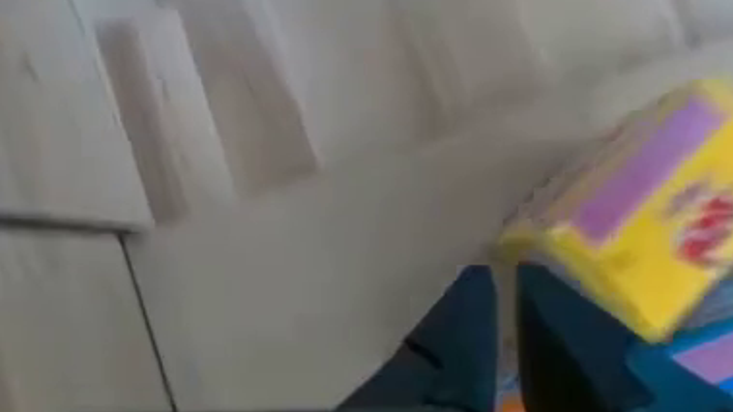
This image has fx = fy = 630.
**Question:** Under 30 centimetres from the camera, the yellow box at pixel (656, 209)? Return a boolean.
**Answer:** true

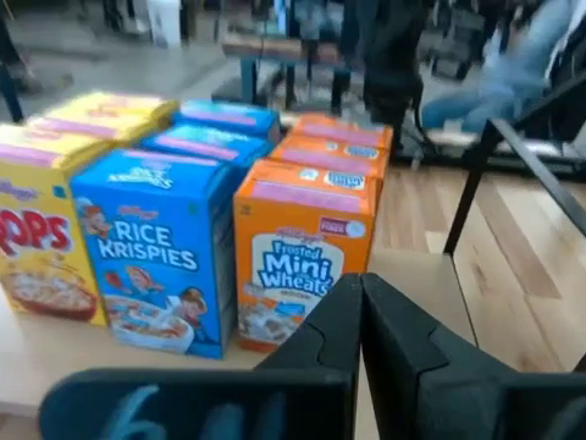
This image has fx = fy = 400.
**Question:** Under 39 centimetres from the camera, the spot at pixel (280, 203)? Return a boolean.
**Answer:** true

